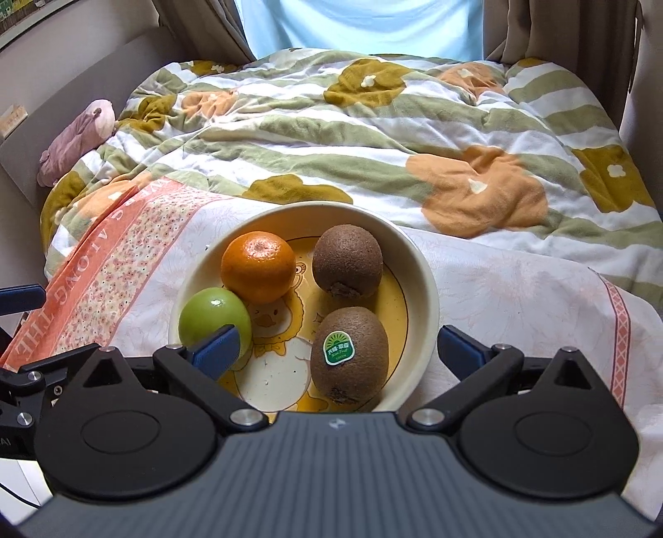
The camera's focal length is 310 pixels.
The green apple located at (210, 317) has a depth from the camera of 8 in.
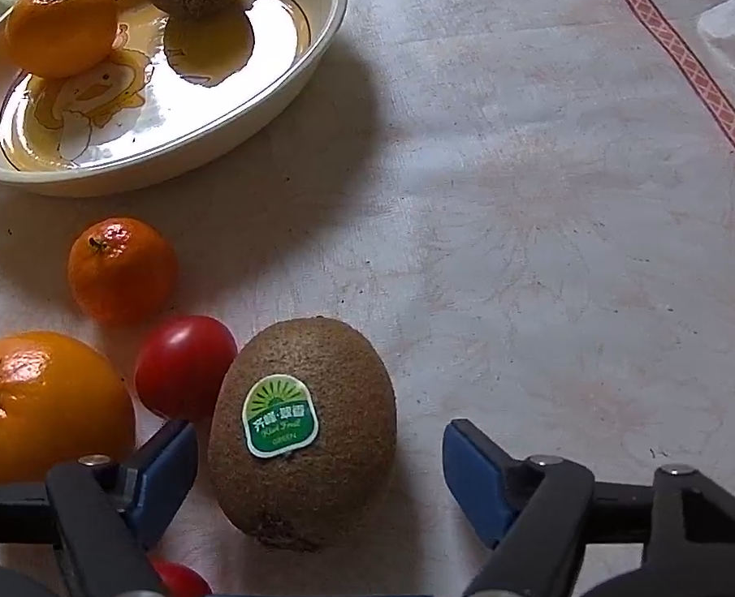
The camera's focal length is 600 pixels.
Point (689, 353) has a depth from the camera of 7 in.
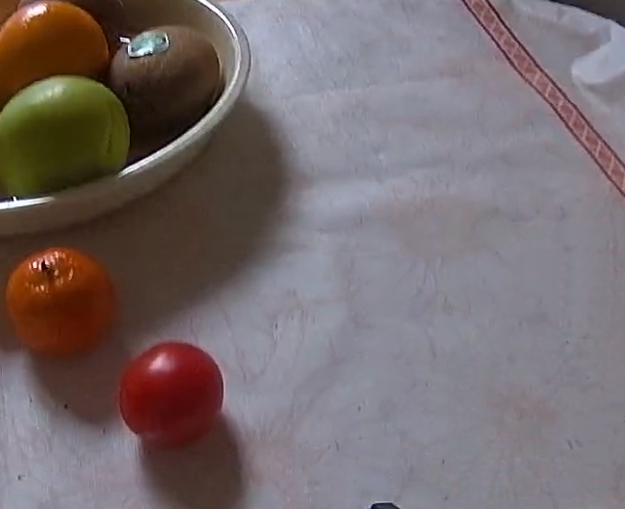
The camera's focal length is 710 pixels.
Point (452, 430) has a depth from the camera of 9 in.
